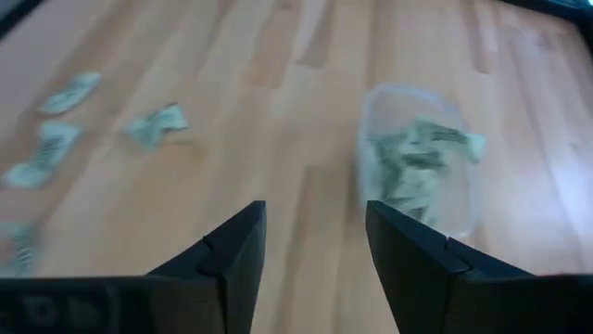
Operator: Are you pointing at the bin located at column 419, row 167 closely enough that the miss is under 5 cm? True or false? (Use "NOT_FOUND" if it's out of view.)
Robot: false
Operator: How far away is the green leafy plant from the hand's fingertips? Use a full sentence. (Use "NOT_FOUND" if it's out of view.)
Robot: NOT_FOUND
